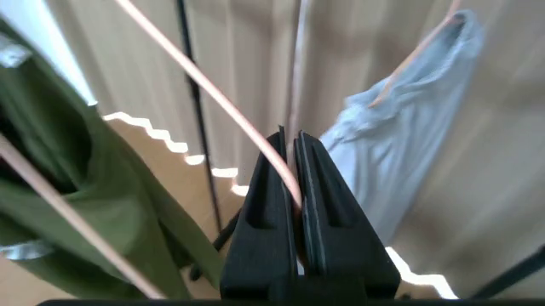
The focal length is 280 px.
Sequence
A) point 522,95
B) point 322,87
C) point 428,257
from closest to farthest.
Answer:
1. point 522,95
2. point 322,87
3. point 428,257

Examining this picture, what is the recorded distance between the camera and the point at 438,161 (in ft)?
2.38

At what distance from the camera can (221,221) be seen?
1223mm

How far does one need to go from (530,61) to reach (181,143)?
1193 millimetres

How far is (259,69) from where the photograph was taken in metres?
0.77

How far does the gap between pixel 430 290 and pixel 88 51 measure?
5.398ft

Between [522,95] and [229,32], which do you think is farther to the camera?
[229,32]

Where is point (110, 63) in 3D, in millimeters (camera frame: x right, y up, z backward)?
(-635, 361, -1090)

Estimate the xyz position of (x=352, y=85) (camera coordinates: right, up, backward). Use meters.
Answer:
(0.204, 0.168, -0.678)

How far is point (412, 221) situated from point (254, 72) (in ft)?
2.34

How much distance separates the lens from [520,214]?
724 mm

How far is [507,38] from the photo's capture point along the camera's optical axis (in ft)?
1.59

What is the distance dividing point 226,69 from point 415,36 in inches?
19.79

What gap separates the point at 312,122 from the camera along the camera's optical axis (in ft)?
2.69

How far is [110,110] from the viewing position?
1377mm

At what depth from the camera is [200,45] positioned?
80.8cm

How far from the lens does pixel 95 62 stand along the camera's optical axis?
3.739 ft

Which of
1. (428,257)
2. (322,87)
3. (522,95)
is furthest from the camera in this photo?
(428,257)

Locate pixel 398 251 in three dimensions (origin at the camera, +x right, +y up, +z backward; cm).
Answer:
(50.6, -38.3, -107.7)

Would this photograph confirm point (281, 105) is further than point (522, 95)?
Yes

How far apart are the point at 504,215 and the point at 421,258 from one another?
1.246 feet

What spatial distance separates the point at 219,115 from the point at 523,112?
837 millimetres
